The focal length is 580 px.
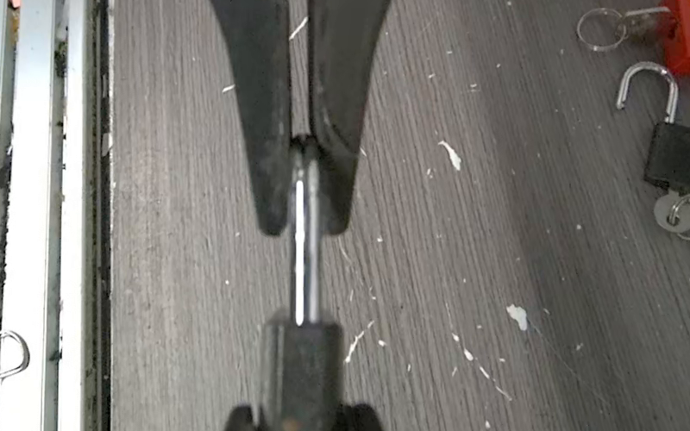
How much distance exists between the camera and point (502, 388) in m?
0.279

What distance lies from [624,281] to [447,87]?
0.118 m

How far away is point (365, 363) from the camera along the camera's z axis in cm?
28.2

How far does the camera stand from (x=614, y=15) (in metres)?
0.309

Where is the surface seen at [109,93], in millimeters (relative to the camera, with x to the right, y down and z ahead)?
(-133, -64, 311)

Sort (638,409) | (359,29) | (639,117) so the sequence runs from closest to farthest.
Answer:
1. (359,29)
2. (638,409)
3. (639,117)

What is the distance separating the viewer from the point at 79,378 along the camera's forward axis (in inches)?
11.13

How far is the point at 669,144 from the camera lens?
0.285 m

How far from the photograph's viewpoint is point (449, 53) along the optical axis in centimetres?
30.8

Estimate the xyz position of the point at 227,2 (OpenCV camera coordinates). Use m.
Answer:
(-0.017, -0.029, 0.080)

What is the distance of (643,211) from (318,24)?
254 millimetres

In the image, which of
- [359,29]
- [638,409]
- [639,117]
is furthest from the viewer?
[639,117]

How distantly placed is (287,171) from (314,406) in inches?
1.30

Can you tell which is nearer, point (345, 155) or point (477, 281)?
point (345, 155)

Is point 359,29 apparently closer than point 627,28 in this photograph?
Yes

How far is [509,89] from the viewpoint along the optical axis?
30.3 centimetres

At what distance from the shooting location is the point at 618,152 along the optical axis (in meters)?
0.297

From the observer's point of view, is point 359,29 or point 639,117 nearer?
point 359,29

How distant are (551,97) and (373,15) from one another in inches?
9.52

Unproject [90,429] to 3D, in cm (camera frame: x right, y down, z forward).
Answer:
(-12.0, 9.1, 28.4)

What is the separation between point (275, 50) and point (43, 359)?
25.5 cm

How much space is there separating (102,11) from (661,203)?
312 millimetres

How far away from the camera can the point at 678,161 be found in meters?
0.284
